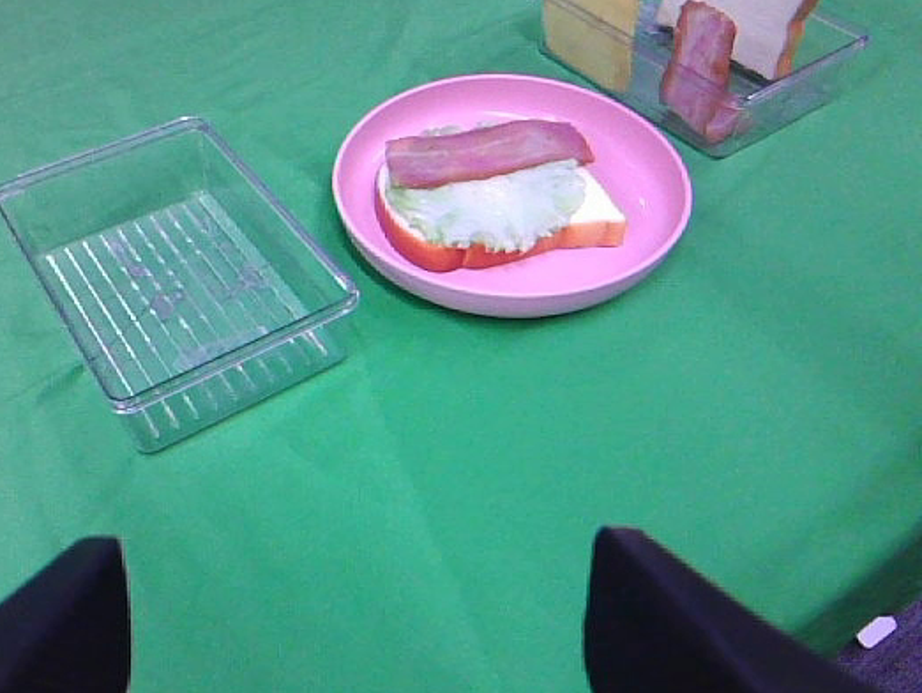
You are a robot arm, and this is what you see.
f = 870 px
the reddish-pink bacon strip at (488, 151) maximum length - 125 mm
